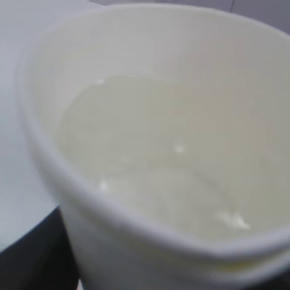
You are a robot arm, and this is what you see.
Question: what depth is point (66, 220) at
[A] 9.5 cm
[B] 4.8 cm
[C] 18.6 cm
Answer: A

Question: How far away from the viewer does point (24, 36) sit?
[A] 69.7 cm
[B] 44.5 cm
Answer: B

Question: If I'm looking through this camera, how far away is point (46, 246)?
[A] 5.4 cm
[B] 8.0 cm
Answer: B

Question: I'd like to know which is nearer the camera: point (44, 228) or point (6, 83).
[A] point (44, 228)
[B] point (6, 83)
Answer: A

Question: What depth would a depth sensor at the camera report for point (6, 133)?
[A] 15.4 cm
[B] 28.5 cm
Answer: B

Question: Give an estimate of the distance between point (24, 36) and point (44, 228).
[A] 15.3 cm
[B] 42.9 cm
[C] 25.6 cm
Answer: B

